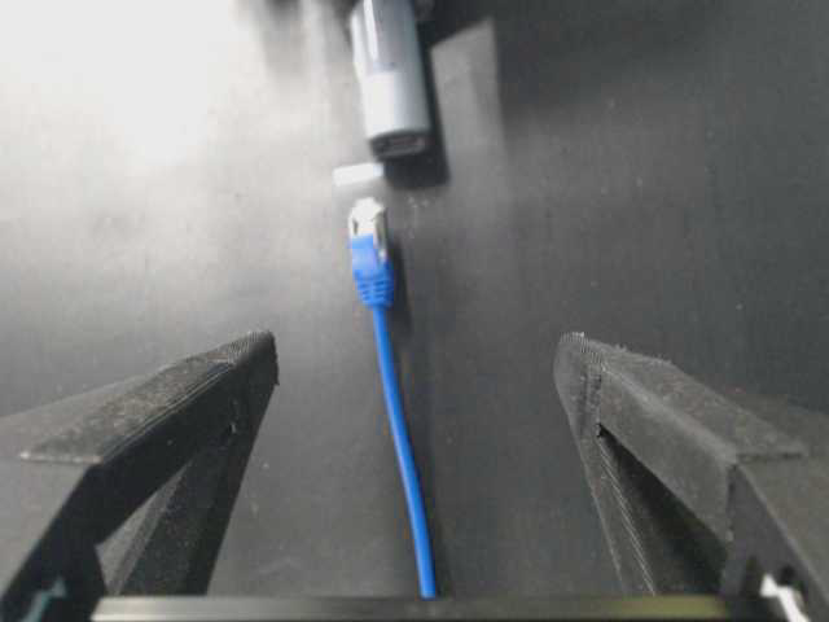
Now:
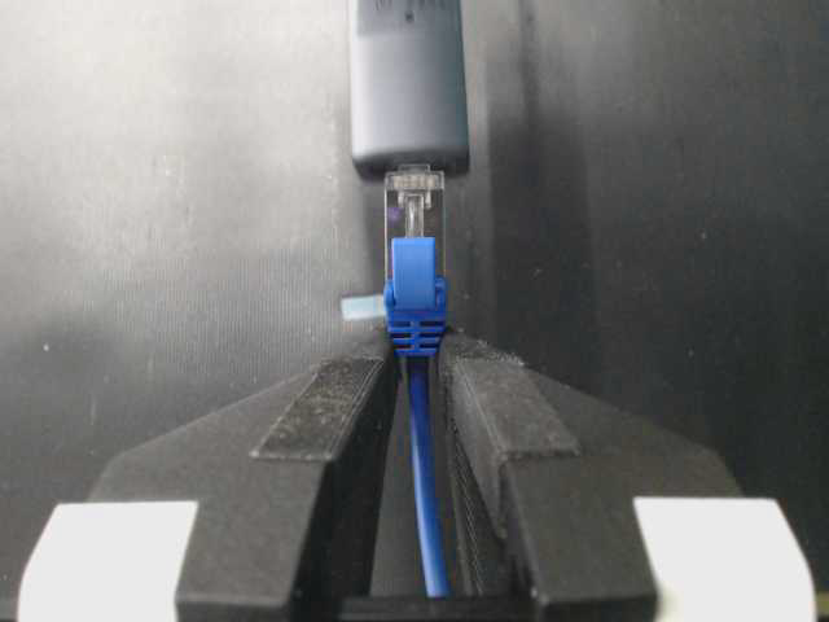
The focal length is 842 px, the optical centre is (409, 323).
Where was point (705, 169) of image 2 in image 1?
[611, 40]
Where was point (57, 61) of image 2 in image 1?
out of view
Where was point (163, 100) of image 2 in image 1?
[185, 18]
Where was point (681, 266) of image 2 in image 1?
[595, 114]
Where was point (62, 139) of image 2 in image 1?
[107, 53]
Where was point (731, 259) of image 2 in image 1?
[633, 106]
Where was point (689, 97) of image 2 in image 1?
out of view
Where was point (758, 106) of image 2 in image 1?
out of view
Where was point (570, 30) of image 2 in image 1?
out of view
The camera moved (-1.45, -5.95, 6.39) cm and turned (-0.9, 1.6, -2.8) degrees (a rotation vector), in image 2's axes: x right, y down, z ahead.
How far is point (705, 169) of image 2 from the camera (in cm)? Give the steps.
In image 1: (611, 40)
Lens distortion: small
Corrected for the turn = (611, 40) rotated by (0.9, -1.6, 2.8) degrees = (601, 37)
Parallax in y = 37 - 169 = -132 px
Pixels from centre = 37 - 323 = -286 px
Depth = (focal length * move down - pixels from centre * move ahead) / parallax = (842 * (-5.95) - (-286) * 6.39) / (-132) = (-5009.9 - (-1827.54)) / (-132) = -3182.36 / (-132) = 24.1 cm
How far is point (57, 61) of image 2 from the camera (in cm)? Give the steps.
In image 1: out of view, so can't triangulate
Estimated depth: about 26.5 cm
